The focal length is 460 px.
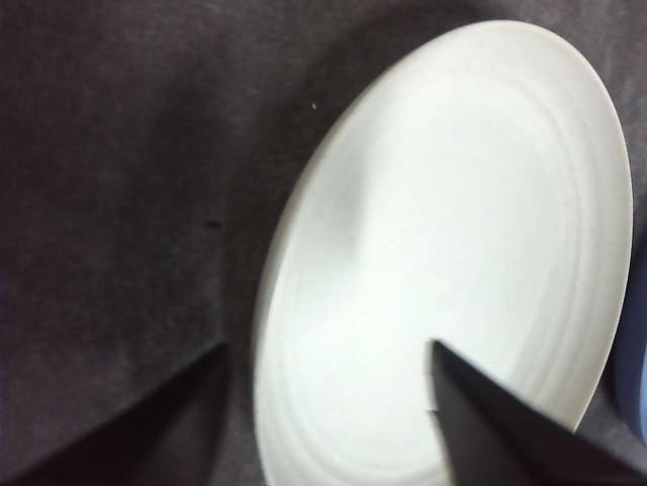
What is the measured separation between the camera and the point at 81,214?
0.111 metres

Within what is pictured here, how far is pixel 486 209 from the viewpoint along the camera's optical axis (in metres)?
0.190

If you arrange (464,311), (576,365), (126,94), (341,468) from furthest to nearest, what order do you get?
(576,365)
(464,311)
(341,468)
(126,94)

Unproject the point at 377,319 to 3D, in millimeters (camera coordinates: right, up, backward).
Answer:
(17, -27, -164)

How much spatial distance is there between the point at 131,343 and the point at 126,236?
0.029 metres

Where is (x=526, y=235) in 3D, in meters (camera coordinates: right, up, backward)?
(0.089, 0.004, -0.211)

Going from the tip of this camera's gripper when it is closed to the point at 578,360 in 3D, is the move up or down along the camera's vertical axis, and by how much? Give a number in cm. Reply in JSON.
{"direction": "down", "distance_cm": 3.3}

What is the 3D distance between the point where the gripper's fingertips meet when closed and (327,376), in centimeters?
3.5

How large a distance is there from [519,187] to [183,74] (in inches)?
5.74

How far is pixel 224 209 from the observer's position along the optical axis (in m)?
0.131

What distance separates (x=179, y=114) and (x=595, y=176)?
0.633 feet

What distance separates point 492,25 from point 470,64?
0.50 inches

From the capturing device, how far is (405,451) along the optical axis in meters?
0.191

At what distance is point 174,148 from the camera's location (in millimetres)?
121

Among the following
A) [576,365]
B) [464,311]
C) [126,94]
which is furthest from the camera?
[576,365]

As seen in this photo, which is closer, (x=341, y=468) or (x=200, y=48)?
(x=200, y=48)

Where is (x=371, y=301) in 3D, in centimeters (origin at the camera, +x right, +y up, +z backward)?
(1.4, -2.0, -16.0)

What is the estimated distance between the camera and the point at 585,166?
0.705ft

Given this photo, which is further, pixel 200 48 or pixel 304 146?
pixel 304 146

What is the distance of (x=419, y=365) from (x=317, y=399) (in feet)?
0.162

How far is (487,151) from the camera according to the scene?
0.591 ft

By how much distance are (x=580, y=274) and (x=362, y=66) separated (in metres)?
0.167

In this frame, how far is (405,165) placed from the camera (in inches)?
6.07

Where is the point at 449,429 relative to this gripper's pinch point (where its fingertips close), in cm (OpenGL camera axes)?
(2.6, -1.3, 1.8)

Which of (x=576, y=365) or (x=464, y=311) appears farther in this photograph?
(x=576, y=365)

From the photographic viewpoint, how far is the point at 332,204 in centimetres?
13.9

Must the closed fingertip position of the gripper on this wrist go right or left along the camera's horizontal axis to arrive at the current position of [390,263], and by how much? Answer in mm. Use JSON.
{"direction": "right", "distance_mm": 20}
